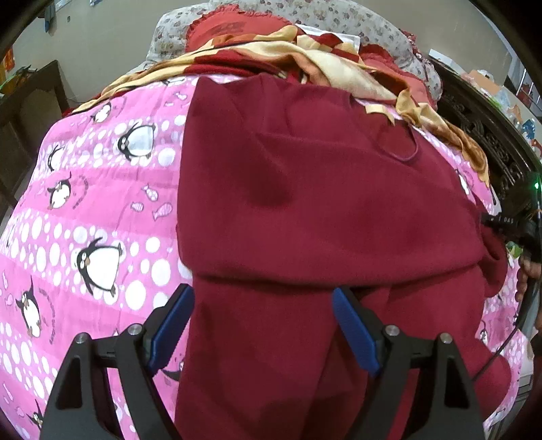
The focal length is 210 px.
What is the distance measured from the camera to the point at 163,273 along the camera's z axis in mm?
147

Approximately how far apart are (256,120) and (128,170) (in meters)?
0.141

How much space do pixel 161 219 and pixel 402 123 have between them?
0.324 metres

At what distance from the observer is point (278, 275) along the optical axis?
0.429ft

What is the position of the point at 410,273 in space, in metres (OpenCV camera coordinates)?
(0.116, 0.033, 0.130)

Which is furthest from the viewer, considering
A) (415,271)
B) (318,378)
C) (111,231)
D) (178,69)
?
(178,69)

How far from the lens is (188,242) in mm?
132

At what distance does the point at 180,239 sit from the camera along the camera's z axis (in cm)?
13.5

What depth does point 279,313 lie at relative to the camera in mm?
124

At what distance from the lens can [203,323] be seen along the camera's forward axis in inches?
4.85

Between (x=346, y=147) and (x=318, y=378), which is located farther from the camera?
(x=346, y=147)

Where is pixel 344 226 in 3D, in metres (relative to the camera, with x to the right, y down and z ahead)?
(0.061, -0.004, 0.144)

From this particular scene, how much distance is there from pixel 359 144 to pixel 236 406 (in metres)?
0.234

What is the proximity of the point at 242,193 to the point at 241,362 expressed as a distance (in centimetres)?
11.5

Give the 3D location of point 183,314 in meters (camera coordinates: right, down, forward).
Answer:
(-0.040, 0.043, 0.095)

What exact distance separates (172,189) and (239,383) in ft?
0.560

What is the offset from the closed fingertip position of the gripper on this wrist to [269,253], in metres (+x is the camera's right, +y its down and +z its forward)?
(0.006, -0.020, 0.006)

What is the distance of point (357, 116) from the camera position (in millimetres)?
192

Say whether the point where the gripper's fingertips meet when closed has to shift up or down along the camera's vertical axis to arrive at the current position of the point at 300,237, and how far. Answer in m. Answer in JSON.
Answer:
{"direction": "up", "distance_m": 0.031}

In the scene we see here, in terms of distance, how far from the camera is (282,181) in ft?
0.504

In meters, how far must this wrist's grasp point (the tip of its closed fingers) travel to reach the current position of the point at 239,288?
0.015

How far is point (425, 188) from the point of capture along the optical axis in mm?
167

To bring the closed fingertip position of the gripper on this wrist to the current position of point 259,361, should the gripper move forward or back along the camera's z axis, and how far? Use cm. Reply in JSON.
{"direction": "back", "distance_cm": 2.0}

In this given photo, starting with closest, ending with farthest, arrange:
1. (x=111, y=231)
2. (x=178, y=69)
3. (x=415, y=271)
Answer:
1. (x=415, y=271)
2. (x=111, y=231)
3. (x=178, y=69)

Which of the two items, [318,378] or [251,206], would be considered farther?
[251,206]

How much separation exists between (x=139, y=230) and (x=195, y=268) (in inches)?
2.93

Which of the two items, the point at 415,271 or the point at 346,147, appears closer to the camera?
the point at 415,271
